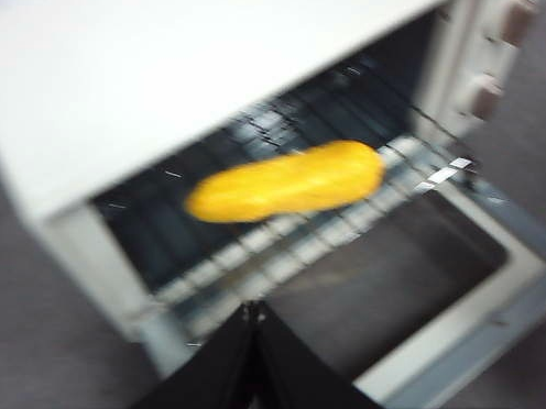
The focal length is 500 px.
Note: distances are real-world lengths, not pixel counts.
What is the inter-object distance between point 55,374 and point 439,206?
354 mm

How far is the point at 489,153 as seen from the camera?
19.23 inches

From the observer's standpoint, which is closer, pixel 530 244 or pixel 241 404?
pixel 241 404

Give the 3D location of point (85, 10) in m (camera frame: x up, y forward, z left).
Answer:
(0.124, 0.319, 0.120)

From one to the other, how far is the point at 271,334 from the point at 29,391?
1.157 feet

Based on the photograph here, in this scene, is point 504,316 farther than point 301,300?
No

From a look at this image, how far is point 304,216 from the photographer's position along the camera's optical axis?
0.401 meters

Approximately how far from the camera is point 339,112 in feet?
1.646

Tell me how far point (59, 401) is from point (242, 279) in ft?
0.549

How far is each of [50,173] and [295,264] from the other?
8.64 inches

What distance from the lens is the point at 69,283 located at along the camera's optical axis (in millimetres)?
434

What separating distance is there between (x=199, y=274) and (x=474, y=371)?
19.8cm

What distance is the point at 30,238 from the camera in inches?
18.21

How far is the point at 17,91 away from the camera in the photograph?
10.98 inches

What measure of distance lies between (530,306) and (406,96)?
18.2 cm

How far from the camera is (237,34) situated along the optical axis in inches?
11.56

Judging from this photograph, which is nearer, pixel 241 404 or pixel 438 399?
pixel 241 404

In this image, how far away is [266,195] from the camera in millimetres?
337

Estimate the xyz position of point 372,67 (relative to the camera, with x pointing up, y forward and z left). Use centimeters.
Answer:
(12.0, 44.5, -8.7)

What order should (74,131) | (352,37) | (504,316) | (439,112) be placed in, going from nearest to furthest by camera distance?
(74,131) → (352,37) → (504,316) → (439,112)

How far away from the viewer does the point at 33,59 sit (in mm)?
294

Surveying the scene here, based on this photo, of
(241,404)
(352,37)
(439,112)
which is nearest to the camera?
(241,404)

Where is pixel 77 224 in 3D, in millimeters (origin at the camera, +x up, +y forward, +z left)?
(-11, 254, 101)
